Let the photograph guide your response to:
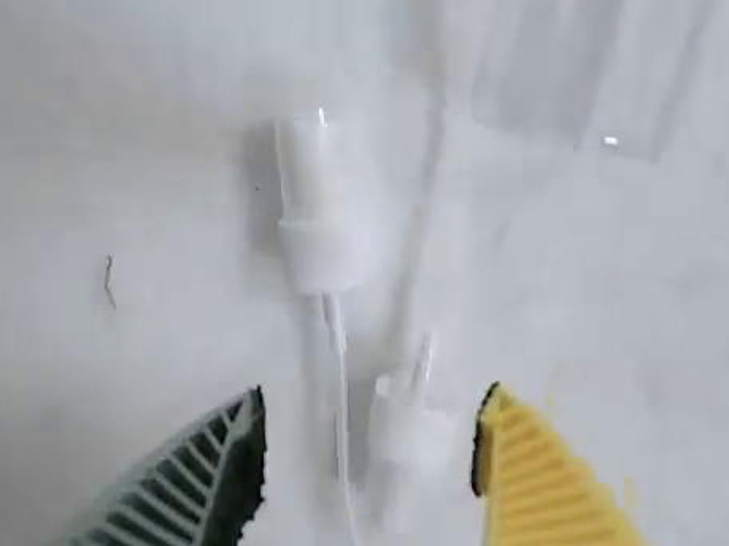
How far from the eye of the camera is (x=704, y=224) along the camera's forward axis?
0.615 ft

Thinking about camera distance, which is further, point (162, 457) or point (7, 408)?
point (7, 408)

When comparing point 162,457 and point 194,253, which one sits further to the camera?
point 194,253

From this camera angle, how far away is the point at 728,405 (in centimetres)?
19.5

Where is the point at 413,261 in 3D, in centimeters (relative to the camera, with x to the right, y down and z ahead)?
(1.3, -0.3, 18.9)

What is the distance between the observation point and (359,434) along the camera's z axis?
0.197m

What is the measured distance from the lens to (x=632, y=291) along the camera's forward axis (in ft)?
0.624

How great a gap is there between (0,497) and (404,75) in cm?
16.3

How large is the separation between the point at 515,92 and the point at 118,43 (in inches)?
3.93

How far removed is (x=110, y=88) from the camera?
18.1 cm

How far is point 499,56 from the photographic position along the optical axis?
18.1cm

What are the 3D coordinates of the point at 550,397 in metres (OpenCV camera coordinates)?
(0.050, 0.034, 0.195)

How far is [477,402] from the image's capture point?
0.640 ft

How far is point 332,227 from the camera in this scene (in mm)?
186

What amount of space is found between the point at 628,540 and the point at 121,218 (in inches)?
5.69

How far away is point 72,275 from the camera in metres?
0.189

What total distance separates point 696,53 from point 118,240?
5.97 inches

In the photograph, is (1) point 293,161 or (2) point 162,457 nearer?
(2) point 162,457

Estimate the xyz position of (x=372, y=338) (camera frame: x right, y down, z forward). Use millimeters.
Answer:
(2, 18, 192)

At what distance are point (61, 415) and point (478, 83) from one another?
5.64 inches

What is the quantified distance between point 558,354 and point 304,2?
0.111 meters
